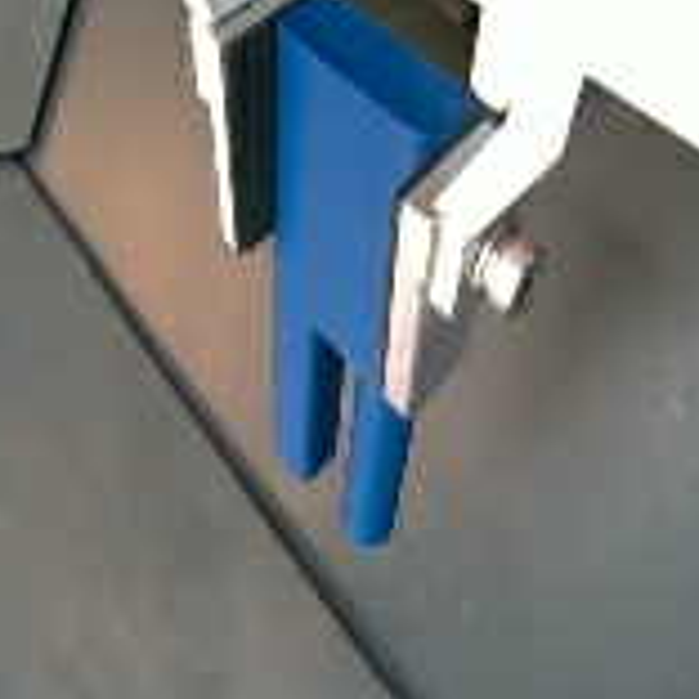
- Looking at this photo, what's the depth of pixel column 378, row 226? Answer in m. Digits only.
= 0.130
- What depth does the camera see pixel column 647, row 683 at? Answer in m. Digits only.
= 0.303
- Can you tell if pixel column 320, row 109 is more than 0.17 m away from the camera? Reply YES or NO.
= NO
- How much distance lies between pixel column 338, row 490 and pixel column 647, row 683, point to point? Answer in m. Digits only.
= 0.164
